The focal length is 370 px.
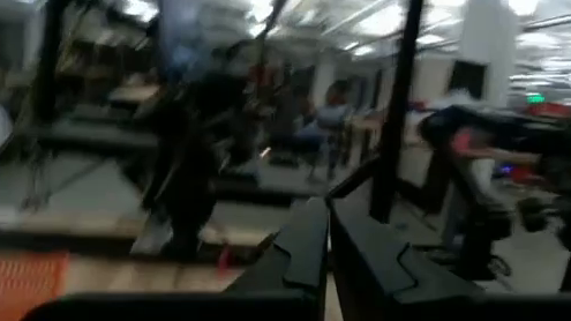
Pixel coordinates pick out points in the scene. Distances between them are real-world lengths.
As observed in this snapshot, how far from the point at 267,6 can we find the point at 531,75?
9.915ft

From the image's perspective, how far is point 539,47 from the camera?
396.8cm

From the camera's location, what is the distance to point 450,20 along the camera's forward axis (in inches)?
160.00

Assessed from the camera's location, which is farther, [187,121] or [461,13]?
[461,13]

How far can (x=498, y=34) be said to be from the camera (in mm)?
3977

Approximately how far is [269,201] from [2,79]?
13.464 feet

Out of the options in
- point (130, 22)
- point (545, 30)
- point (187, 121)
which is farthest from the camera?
point (545, 30)

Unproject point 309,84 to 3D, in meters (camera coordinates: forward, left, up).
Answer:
(4.262, -0.278, 0.866)

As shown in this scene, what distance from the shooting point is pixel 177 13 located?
1.049 m

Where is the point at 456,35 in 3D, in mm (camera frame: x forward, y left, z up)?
(4073, -1910, 1400)

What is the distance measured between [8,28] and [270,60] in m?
2.682

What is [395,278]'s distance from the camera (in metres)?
0.063

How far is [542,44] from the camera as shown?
395.1 cm

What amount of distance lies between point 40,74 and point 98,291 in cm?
65.3

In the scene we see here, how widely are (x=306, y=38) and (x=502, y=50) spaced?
2168 millimetres

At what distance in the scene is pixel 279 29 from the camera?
414.7 cm

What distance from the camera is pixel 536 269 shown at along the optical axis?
8.986 feet

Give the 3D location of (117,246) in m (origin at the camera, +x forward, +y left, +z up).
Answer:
(0.680, 0.302, -0.154)

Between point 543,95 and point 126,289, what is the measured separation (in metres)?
4.708

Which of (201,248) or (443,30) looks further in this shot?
(443,30)

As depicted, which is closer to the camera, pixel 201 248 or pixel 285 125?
pixel 201 248

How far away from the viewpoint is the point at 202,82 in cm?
46.5

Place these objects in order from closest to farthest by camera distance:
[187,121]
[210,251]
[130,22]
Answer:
[187,121] → [210,251] → [130,22]
